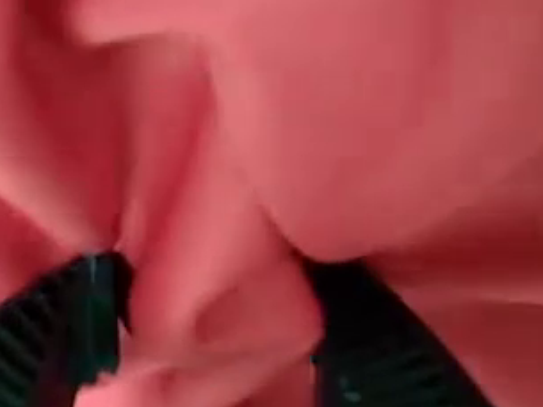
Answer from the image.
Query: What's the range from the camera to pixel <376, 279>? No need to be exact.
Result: Somewhere near 119 mm.
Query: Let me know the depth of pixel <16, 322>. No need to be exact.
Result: Close to 106 mm.
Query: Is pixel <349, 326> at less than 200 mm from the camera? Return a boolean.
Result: True
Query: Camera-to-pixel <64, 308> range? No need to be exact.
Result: Roughly 113 mm from the viewpoint.
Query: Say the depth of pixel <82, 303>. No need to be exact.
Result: Maybe 114 mm.
